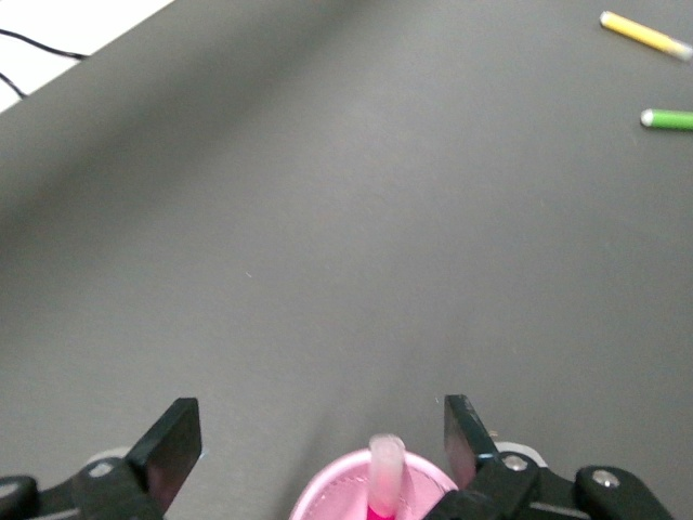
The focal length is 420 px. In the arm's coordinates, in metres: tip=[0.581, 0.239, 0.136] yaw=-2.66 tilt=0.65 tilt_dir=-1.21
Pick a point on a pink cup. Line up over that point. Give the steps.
Pink cup: at (336, 493)
Where the gripper would land: (319, 465)
Error right in the image: about 0.011 m
Error up in the image: about -0.018 m
Image right, in the arm's axes = (cos(yaw), sin(yaw)) = (cos(-2.66), sin(-2.66)) = (-0.886, -0.463)
Image up, in the arm's axes = (-sin(yaw), cos(yaw)) = (0.463, -0.886)
Move = error right * image right + error up * image up = 0.011 * (-0.886, -0.463) + (-0.018) * (0.463, -0.886) = (-0.018, 0.011) m
New position = tip + move = (0.581, 0.239) + (-0.018, 0.011) = (0.563, 0.250) m
Length of the move = sqrt((-0.018)^2 + 0.011^2) = 0.021 m
Lined up to begin with (within 0.02 m)? 0.021 >= 0.02, so no
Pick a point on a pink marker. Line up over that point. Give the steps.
Pink marker: at (383, 467)
Where the gripper would land: (319, 465)
Error right in the image: about 0.037 m
Error up in the image: about -0.007 m
Image right, in the arm's axes = (cos(yaw), sin(yaw)) = (cos(-2.66), sin(-2.66)) = (-0.886, -0.463)
Image up, in the arm's axes = (-sin(yaw), cos(yaw)) = (0.463, -0.886)
Move = error right * image right + error up * image up = 0.037 * (-0.886, -0.463) + (-0.007) * (0.463, -0.886) = (-0.036, -0.011) m
New position = tip + move = (0.581, 0.239) + (-0.036, -0.011) = (0.545, 0.228) m
Length of the move = sqrt((-0.036)^2 + (-0.011)^2) = 0.038 m
Lined up to begin with (within 0.02 m)? 0.038 >= 0.02, so no
